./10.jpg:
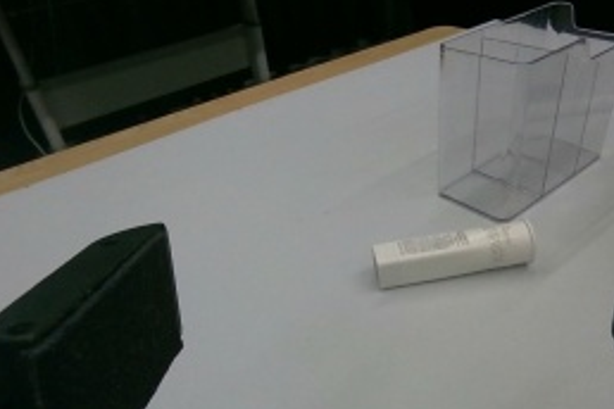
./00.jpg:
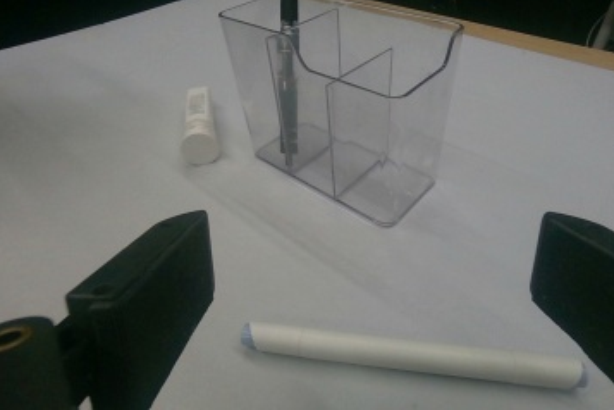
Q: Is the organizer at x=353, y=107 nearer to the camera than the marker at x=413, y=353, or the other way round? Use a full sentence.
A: Of the marker at x=413, y=353 and the organizer at x=353, y=107, the lower depth value goes to the marker.
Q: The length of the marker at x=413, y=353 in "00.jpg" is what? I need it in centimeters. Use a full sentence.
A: The length of the marker at x=413, y=353 in "00.jpg" is about 14.4 cm.
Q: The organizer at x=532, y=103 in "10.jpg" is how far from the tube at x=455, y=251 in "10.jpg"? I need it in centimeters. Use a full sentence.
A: The straight-line distance between the tube at x=455, y=251 in "10.jpg" and the organizer at x=532, y=103 in "10.jpg" is 9.4 cm.
